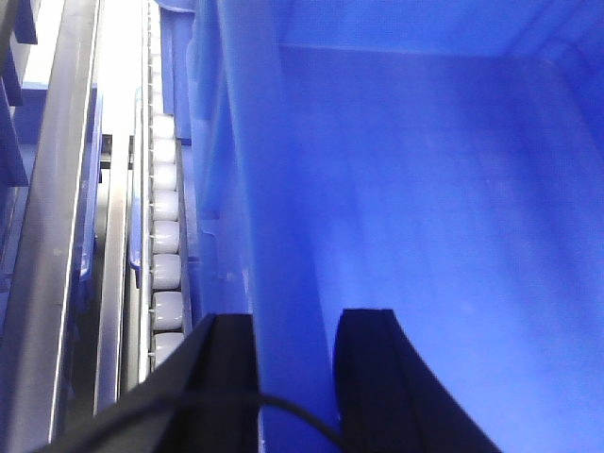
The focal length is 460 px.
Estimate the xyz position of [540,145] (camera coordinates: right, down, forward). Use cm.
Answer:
(19.0, -4.6, 36.0)

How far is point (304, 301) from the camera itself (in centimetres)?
11.2

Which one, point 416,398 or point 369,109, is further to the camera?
point 369,109

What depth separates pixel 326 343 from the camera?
0.354ft

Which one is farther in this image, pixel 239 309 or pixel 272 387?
pixel 239 309

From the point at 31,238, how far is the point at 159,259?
0.10 m

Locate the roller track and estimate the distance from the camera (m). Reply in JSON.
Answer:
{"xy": [165, 265], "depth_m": 0.407}

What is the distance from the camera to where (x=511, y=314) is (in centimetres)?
29.3

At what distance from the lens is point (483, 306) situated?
288 mm

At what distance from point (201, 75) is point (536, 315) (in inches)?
9.91

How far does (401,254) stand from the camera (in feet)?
0.94

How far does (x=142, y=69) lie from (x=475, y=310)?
0.43 metres

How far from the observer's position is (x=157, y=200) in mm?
451

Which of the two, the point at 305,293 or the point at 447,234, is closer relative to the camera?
the point at 305,293

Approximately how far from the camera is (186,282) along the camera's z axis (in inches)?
15.60

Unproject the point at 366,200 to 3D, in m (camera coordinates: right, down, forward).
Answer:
(0.049, -0.003, 0.300)

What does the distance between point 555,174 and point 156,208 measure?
340 mm

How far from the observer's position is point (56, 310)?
1.113 ft
